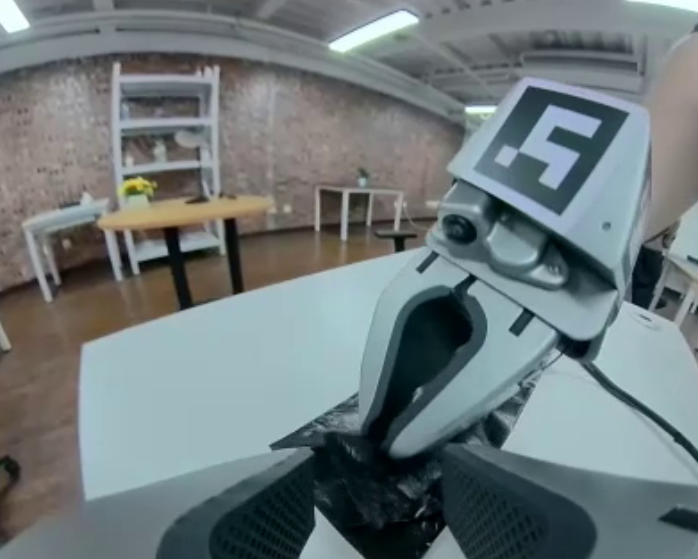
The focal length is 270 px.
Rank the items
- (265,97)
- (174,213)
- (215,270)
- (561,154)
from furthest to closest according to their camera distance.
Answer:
(265,97) → (215,270) → (174,213) → (561,154)

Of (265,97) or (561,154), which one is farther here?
(265,97)

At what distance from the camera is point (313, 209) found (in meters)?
4.34

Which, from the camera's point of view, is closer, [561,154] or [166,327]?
[561,154]

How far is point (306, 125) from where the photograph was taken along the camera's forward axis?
12.353 feet

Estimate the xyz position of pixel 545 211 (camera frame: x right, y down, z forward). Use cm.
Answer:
(8.5, -3.2, 10.1)

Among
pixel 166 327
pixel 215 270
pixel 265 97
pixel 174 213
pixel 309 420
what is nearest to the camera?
pixel 309 420

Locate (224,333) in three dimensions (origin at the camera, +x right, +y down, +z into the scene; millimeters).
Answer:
(-143, 58, 291)

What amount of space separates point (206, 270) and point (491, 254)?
2.88 meters

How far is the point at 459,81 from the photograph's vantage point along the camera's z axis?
4.18m

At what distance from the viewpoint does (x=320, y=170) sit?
4184 millimetres

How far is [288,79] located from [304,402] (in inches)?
171.06

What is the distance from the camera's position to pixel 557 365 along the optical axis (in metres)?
0.25

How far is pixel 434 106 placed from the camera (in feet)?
16.42

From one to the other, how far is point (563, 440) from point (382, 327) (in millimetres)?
186

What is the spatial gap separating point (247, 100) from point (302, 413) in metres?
4.02

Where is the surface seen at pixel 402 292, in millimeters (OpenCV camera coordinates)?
(30, 7, 151)

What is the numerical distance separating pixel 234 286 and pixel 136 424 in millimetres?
1711

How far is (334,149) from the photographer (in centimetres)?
420.8

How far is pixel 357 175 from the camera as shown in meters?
4.68

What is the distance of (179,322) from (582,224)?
0.39 meters

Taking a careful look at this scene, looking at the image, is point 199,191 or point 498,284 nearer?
point 498,284

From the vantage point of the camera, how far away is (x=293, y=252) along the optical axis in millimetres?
3203
